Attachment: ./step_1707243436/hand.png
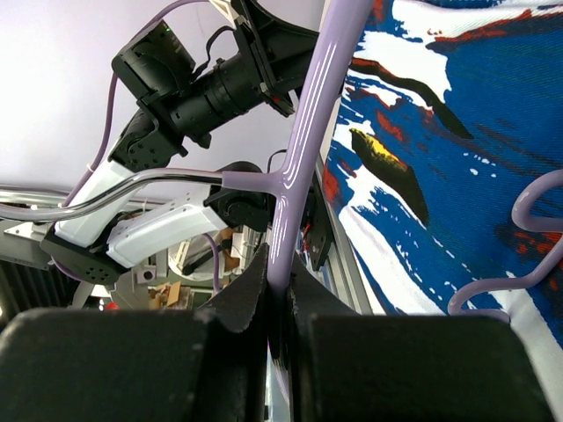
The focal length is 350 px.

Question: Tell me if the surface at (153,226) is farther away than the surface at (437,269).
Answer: yep

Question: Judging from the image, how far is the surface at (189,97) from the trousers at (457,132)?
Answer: 287 mm

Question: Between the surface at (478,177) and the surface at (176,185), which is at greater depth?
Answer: the surface at (176,185)

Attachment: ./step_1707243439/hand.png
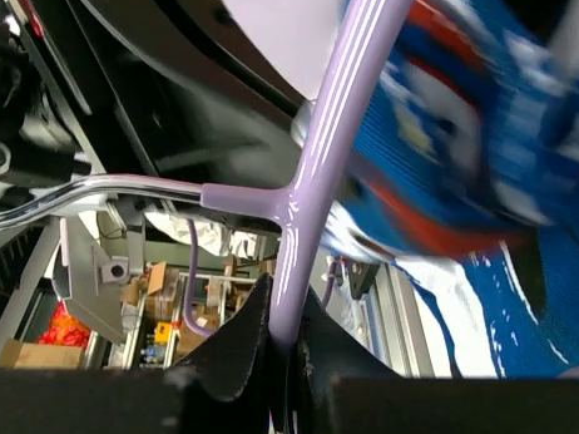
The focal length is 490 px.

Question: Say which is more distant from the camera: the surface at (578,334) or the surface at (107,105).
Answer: the surface at (107,105)

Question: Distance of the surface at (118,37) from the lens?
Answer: 160 mm

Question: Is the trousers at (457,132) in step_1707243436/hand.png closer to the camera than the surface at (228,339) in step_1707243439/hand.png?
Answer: nope

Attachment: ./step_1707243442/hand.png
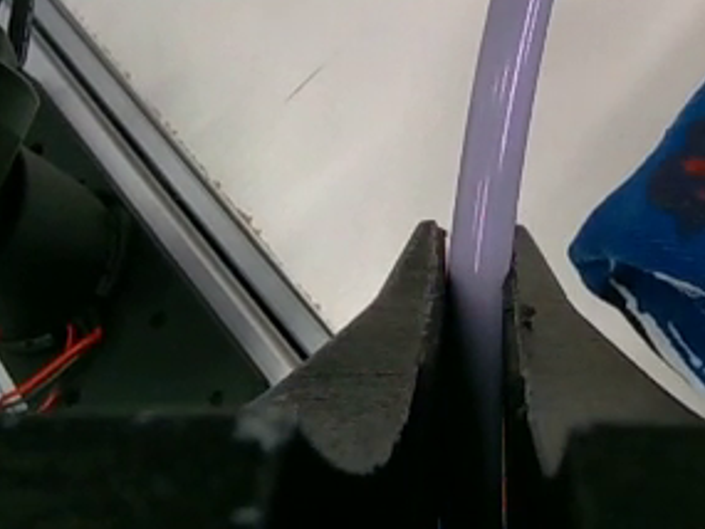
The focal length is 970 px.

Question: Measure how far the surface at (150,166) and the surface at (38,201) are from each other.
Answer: 70 mm

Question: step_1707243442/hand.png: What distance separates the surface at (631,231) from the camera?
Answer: 144 mm

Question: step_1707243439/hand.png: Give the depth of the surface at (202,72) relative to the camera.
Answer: 162 mm

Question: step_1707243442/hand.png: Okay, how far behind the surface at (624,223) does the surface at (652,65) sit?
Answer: 187 mm

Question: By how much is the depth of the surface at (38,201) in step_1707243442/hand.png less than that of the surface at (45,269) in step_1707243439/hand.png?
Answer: 3943 mm

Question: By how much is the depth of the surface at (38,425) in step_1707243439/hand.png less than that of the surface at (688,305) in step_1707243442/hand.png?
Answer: 110 mm

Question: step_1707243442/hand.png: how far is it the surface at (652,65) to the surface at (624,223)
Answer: 209 mm

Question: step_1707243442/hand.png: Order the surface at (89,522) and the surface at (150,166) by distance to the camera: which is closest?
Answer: the surface at (89,522)

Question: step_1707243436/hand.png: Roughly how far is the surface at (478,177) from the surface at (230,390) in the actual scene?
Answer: 146 mm

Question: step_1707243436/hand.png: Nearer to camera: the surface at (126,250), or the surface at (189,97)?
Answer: the surface at (189,97)

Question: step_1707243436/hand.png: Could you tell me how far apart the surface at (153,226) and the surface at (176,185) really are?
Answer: 362 mm

